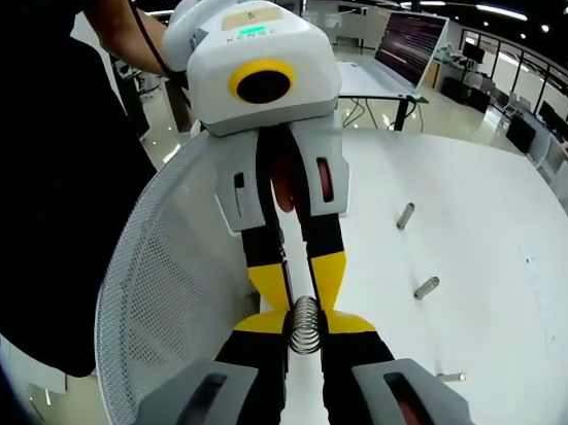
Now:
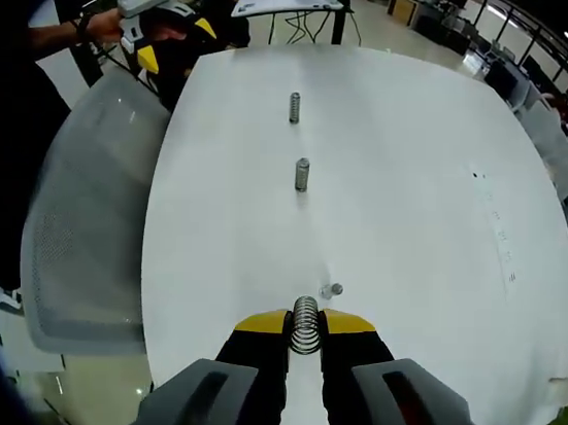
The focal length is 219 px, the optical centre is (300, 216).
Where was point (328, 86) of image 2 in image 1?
[417, 186]
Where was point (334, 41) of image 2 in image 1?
[397, 126]
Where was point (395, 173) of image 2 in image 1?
[479, 273]
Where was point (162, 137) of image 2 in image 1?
hidden
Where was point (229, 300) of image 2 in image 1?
hidden
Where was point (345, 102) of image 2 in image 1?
[434, 204]
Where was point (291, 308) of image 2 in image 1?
hidden
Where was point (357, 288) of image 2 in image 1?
[459, 371]
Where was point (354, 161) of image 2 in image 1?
[451, 266]
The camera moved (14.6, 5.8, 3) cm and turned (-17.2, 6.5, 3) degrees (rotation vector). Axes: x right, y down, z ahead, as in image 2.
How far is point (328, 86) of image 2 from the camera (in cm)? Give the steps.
Same point in image 1: (417, 186)
Lens distortion: too large to triangulate
Estimated depth: about 38.9 cm
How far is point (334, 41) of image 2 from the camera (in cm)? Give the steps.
Same point in image 1: (397, 126)
Lens distortion: too large to triangulate
Estimated depth: about 57.5 cm
